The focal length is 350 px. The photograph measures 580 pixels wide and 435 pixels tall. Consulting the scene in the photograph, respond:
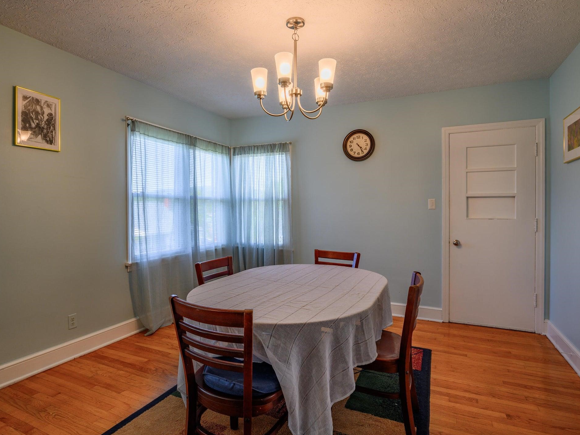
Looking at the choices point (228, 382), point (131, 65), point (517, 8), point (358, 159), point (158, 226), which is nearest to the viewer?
point (228, 382)

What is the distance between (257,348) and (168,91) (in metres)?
3.05

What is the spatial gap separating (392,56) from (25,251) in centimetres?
315

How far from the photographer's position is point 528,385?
243 cm

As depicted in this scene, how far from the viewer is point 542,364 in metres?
2.77

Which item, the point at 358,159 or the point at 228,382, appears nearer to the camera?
the point at 228,382

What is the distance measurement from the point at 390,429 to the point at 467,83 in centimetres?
319

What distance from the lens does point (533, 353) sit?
2972mm

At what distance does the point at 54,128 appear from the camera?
255cm

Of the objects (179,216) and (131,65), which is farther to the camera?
(179,216)

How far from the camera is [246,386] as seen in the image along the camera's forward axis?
1.32 meters

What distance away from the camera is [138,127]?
3.24m

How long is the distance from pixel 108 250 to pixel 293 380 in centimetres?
229

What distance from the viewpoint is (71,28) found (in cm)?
230

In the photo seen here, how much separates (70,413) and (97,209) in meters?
1.58

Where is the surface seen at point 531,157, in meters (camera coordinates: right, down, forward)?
(2.30, -0.57, 3.44)

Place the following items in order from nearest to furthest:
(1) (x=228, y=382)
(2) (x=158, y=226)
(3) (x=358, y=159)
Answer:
(1) (x=228, y=382)
(2) (x=158, y=226)
(3) (x=358, y=159)

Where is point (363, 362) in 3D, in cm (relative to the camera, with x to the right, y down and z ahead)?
(34, 68, 164)

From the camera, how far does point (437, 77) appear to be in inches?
131

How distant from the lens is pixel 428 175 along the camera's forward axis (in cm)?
380

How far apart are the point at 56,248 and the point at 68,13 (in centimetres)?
164

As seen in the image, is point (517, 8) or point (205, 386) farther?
point (517, 8)

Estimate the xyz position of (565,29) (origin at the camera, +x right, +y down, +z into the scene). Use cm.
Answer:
(188, -128, 249)
